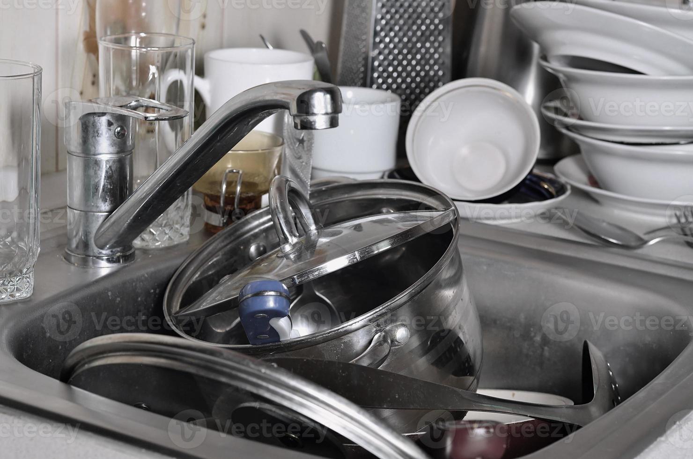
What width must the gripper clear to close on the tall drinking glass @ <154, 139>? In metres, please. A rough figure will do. Roughly 0.07 m.
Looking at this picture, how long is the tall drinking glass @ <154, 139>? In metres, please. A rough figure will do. Best guess, 0.16 m.
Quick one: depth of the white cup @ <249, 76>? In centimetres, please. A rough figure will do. I'd estimate 95 cm.
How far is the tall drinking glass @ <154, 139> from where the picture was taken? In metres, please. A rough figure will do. About 0.84 m from the camera.
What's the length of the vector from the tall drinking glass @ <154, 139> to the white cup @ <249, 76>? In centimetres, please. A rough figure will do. I'd say 14 cm.
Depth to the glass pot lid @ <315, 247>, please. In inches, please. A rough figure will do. The depth is 29 in.
